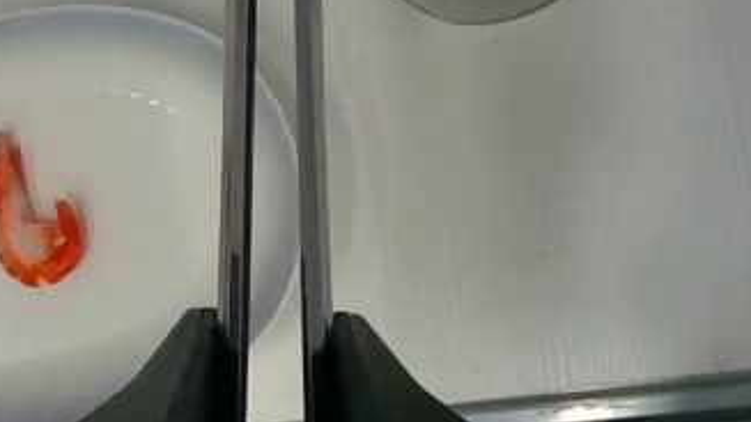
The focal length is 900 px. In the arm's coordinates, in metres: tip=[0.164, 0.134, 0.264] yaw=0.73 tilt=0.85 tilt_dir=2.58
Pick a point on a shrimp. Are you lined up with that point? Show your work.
Shrimp: at (40, 253)
Where the gripper would land if lowered vertically: (457, 228)
Offset right in the picture ≈ -0.192 m
Offset up in the picture ≈ -0.013 m
Picture right, in the arm's axes = (cos(yaw), sin(yaw)) = (cos(0.73), sin(0.73)) = (0.745, 0.667)
Picture up, in the arm's axes = (-sin(yaw), cos(yaw)) = (-0.667, 0.745)
Move = offset right * picture right + offset up * picture up = -0.192 * (0.745, 0.667) + (-0.013) * (-0.667, 0.745) = (-0.134, -0.138) m
Goal = tip + move = (0.164, 0.134) + (-0.134, -0.138) = (0.030, -0.004) m
Length of the move = sqrt((-0.134)^2 + (-0.138)^2) = 0.192 m
Lined up (within 0.02 m)? 0.192 >= 0.02, so no
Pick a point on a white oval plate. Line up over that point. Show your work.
White oval plate: at (106, 92)
Where the gripper would land if lowered vertically: (457, 228)
Offset right in the picture ≈ -0.157 m
Offset up in the picture ≈ 0.061 m
Picture right, in the arm's axes = (cos(yaw), sin(yaw)) = (cos(0.73), sin(0.73)) = (0.745, 0.667)
Picture up, in the arm's axes = (-sin(yaw), cos(yaw)) = (-0.667, 0.745)
Move = offset right * picture right + offset up * picture up = -0.157 * (0.745, 0.667) + 0.061 * (-0.667, 0.745) = (-0.158, -0.059) m
Goal = tip + move = (0.164, 0.134) + (-0.158, -0.059) = (0.006, 0.075) m
Length of the move = sqrt((-0.158)^2 + (-0.059)^2) = 0.169 m
Already lined up (within 0.02 m)? 0.169 >= 0.02, so no
